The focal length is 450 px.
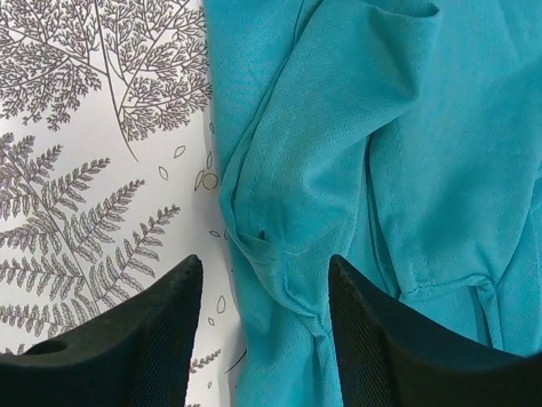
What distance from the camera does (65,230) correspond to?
198 millimetres

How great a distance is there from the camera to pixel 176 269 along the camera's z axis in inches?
4.96

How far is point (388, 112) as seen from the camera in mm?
186

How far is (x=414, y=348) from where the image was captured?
0.074 m

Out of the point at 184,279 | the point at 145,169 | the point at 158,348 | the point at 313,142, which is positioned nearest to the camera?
the point at 158,348

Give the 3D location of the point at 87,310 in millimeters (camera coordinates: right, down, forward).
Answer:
(-83, 48, 202)

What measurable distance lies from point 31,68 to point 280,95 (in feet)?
0.355

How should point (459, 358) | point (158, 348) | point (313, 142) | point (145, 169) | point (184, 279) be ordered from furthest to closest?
point (145, 169)
point (313, 142)
point (184, 279)
point (158, 348)
point (459, 358)

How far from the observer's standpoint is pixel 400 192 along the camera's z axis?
0.210 meters

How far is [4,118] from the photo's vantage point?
19.1 centimetres

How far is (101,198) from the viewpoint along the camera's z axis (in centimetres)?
20.0

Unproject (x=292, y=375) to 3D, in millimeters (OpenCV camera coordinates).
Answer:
(10, 80, 209)

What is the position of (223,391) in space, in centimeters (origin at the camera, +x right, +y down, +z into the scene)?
(-2.3, 9.1, 21.6)

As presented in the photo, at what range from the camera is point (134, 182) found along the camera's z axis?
202 millimetres

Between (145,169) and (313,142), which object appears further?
(145,169)

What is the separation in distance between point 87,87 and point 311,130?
0.100 metres

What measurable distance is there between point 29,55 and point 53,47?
1.1cm

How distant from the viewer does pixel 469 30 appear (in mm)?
213

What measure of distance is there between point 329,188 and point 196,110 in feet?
0.232

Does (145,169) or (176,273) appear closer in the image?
(176,273)

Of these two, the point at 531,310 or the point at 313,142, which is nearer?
the point at 313,142

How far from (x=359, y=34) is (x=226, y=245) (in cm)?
11.1

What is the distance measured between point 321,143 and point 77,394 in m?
0.144
